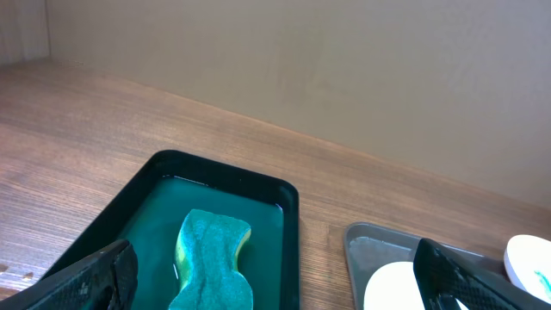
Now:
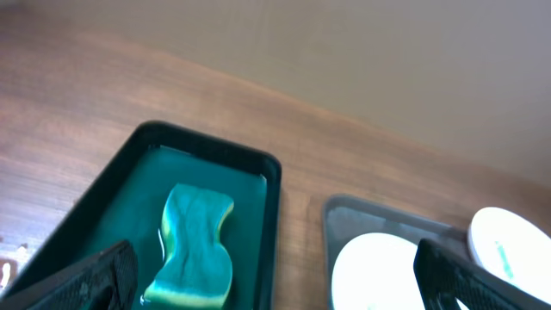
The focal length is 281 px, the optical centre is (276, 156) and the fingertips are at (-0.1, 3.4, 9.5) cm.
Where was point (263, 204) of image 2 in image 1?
[280, 233]
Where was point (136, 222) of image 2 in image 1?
[148, 250]
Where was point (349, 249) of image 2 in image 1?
[377, 279]
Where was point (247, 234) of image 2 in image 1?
[264, 267]
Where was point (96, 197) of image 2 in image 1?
[107, 224]
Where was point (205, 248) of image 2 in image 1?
[223, 274]
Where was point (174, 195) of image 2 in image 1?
[189, 220]
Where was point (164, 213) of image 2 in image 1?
[179, 239]
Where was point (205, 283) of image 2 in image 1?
out of view
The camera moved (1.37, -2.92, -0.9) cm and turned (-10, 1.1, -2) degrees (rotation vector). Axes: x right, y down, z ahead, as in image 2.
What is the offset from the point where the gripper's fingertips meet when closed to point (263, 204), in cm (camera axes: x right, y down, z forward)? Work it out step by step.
Same point in image 1: (280, 233)
Lens distortion: small
Without the rotation = (280, 233) rotated by (10, -1.1, 2) degrees = (273, 182)
Parallax in y = 182 - 204 = -22 px
Pixels from centre = 182 - 156 = 26 px
Depth = (focal length × move down - pixels from centre × move ahead) / parallax = (281 × (-2.92) - 26 × (-0.9)) / (-22) = (-820.52 - (-23.4)) / (-22) = -797.12 / (-22) = 36.2 cm
Right of the camera ≈ -1.8 cm
Down from the camera ≈ 6.3 cm
From the fingertips = (right, down, depth) - fingertips = (-1.8, 6.3, 36.2) - (-0.1, 3.4, 9.5) = (-1.7, 2.9, 26.7) cm
Would closing now pinch that exact spot? no
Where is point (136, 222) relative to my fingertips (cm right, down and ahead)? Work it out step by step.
Same point in image 1: (148, 250)
Lens distortion: small
Without the rotation = (148, 250) rotated by (10, -1.1, 2) degrees = (144, 194)
Parallax in y = 194 - 222 = -28 px
Pixels from centre = 194 - 156 = 38 px
Depth = (focal length × move down - pixels from centre × move ahead) / parallax = (281 × (-2.92) - 38 × (-0.9)) / (-28) = (-820.52 - (-34.2)) / (-28) = -786.32 / (-28) = 28.1 cm
Right of the camera ≈ -14.2 cm
Down from the camera ≈ 6.7 cm
From the fingertips = (right, down, depth) - fingertips = (-14.2, 6.7, 28.1) - (-0.1, 3.4, 9.5) = (-14.1, 3.3, 18.6) cm
Would closing now pinch that exact spot? no
